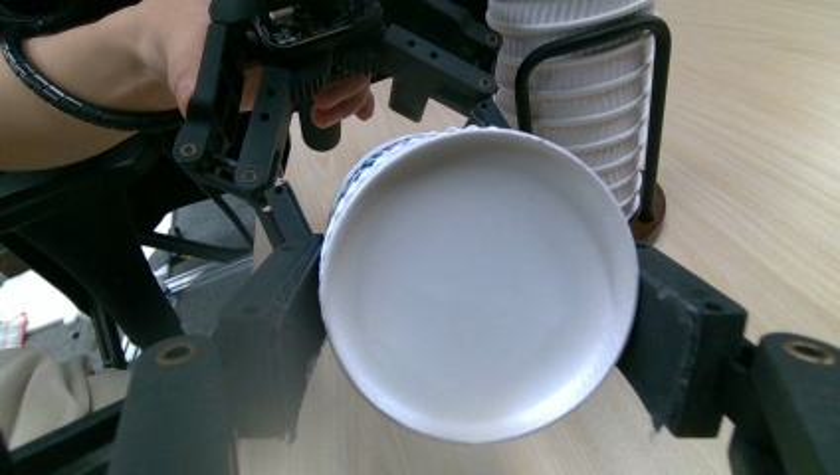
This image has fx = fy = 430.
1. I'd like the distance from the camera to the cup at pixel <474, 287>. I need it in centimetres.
8.1 centimetres.
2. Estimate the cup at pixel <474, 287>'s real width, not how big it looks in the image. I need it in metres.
0.058 metres.
